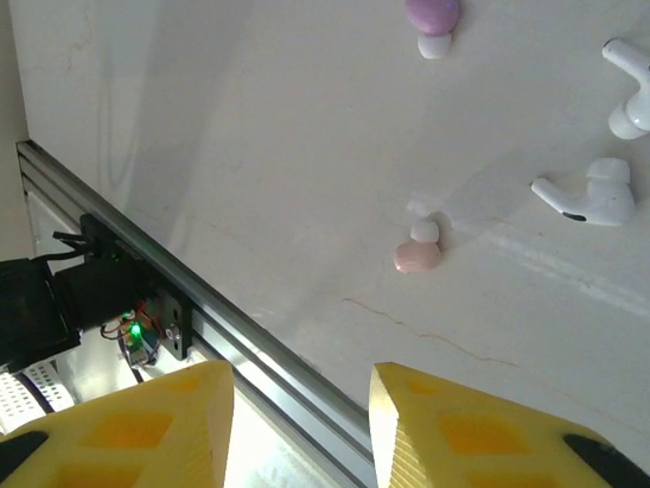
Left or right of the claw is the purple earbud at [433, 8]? Pretty sure it's right.
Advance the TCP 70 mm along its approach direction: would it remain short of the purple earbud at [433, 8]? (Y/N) Y
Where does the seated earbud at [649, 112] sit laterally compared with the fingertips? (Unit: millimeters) About 101 mm to the right, I think.
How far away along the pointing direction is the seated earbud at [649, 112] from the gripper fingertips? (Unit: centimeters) Looks like 7 cm.
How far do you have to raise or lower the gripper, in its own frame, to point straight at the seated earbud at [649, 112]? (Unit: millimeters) You'd move 39 mm up.
